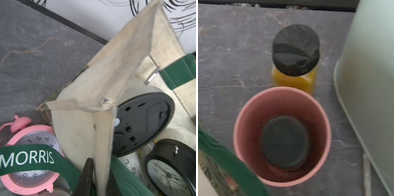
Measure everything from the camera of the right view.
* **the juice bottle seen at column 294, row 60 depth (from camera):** 23.2 cm
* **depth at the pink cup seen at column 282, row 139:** 20.4 cm
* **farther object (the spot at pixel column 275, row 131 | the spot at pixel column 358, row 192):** the spot at pixel column 358, row 192
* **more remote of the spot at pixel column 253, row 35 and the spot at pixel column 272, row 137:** the spot at pixel column 253, row 35
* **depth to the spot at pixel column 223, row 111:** 32.7 cm
